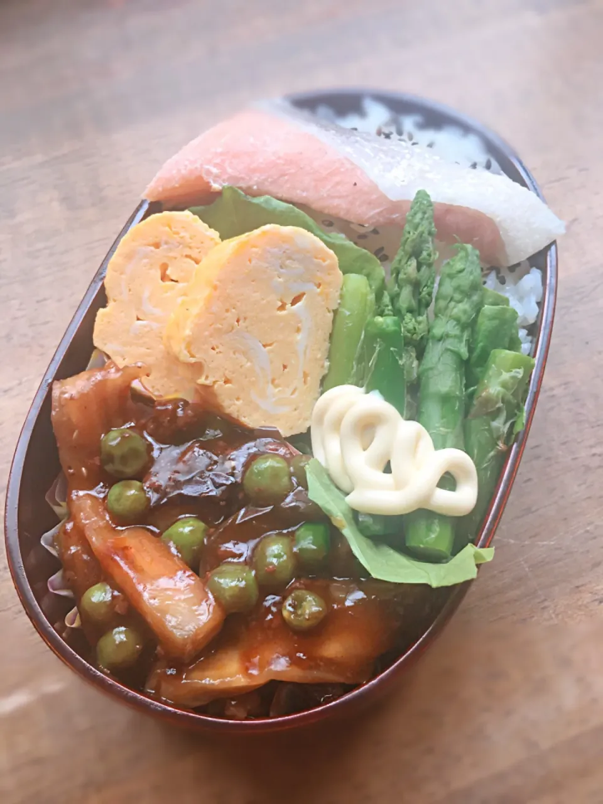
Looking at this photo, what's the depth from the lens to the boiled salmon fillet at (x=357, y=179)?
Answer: 10.7 inches
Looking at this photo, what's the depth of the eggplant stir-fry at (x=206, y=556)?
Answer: 9.0 inches
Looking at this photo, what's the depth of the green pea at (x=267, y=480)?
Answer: 9.0 inches
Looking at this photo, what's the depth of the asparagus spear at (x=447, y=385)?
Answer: 9.5 inches
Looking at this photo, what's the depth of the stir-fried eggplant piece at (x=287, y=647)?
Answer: 8.6 inches
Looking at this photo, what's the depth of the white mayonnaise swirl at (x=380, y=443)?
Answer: 9.0 inches
